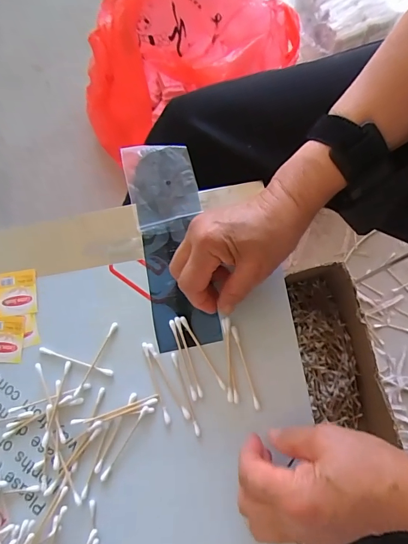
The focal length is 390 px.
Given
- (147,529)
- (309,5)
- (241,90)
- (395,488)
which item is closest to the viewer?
(395,488)

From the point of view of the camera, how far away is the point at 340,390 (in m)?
0.703

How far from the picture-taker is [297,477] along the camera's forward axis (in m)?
0.253

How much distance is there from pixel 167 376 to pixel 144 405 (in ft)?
0.103

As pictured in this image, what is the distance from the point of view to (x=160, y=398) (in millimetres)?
343

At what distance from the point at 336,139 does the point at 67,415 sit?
317mm

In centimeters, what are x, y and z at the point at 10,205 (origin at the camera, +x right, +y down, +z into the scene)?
(-44.2, -15.2, 88.8)

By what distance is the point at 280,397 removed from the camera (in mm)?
336

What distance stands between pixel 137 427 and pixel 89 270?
0.151 metres

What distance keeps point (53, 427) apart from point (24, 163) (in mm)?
704

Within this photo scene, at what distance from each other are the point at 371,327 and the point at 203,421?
0.546 metres

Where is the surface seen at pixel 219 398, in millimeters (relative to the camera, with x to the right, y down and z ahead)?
(14, 110, 338)

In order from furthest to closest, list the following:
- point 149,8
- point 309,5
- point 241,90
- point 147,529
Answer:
point 149,8 > point 309,5 > point 241,90 > point 147,529

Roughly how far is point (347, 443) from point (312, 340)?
0.468 meters

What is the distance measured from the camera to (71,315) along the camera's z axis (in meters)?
0.369

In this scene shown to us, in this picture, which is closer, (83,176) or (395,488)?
(395,488)

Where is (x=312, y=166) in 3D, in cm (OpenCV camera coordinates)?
(7.8, -7.6, 27.9)

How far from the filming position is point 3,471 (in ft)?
1.129

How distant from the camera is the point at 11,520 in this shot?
1.094 feet

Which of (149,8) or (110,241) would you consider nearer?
(110,241)

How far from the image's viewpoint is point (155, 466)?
1.092 ft

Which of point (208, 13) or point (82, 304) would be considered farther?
point (208, 13)

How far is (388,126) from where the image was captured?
267 mm
